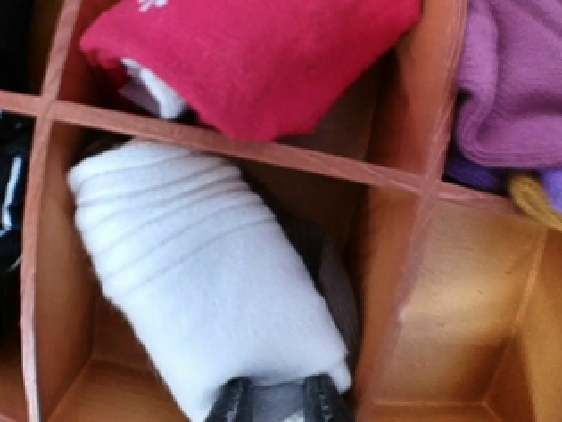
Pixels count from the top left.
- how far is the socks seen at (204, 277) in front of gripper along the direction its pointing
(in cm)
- 0.7 centimetres
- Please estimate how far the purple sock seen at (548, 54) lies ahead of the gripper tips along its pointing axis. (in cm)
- 1.8 centimetres
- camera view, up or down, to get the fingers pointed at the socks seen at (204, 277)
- Up
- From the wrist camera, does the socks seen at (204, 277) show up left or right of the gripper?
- Left
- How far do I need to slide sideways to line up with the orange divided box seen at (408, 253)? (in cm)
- Right 2.7 centimetres
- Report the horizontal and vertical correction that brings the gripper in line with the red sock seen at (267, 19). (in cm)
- Left 0.2 centimetres, then up 8.6 centimetres
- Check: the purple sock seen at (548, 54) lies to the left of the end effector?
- No
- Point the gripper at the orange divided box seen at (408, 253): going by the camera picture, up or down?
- Up
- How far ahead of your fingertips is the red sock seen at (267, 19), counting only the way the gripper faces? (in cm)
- 0.7 centimetres
